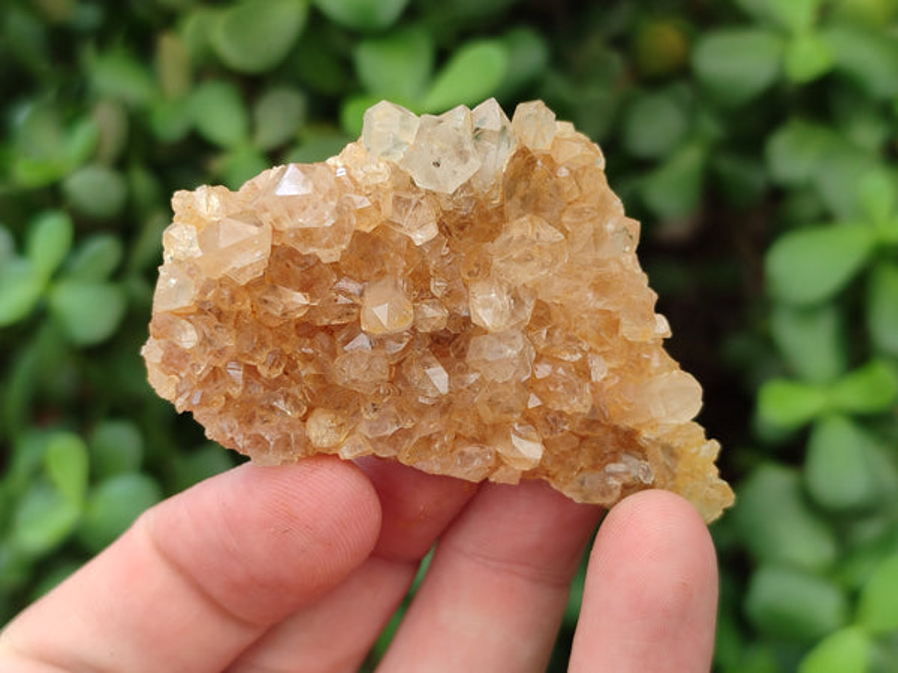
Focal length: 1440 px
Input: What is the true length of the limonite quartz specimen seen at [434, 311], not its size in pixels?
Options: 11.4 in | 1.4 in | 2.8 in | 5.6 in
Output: 2.8 in
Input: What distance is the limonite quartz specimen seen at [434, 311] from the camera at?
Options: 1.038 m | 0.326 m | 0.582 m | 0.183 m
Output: 0.183 m
